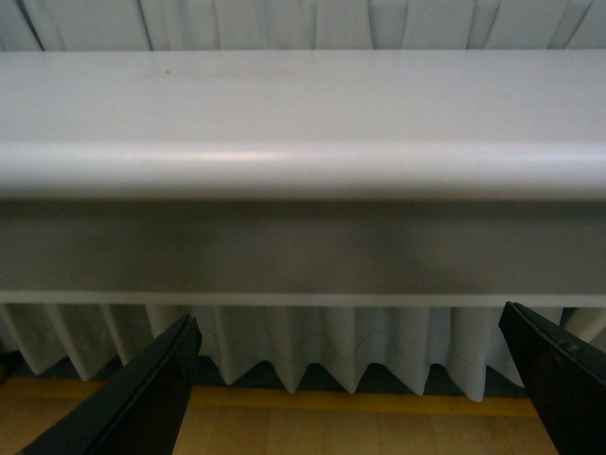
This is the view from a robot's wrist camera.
Question: How much distance separates the camera from pixel (37, 34)? Give it in mm. Format: JSON
Answer: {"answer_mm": 518}

Question: Find the depth of pixel (465, 384). Give it in mm. Format: JSON
Answer: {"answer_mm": 808}

Question: What is the Euclidean distance between pixel (337, 43) and pixel (37, 34)? Give it in mm. Format: JSON
Answer: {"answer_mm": 415}

Question: What's the length of the vector from pixel (498, 52) to pixel (450, 24)? Give it in mm. Format: JSON
Answer: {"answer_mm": 73}

Question: Would you say pixel (337, 43) is behind pixel (317, 352), depth-wise, from the camera's view? Format: JSON
Answer: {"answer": false}

Question: Estimate the real-world distance between pixel (317, 352) and pixel (465, 384). Give it in mm. Format: JSON
Answer: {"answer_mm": 328}

Question: How far is pixel (498, 52) from where the picture was taken? Give it in mm. Format: JSON
Answer: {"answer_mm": 481}

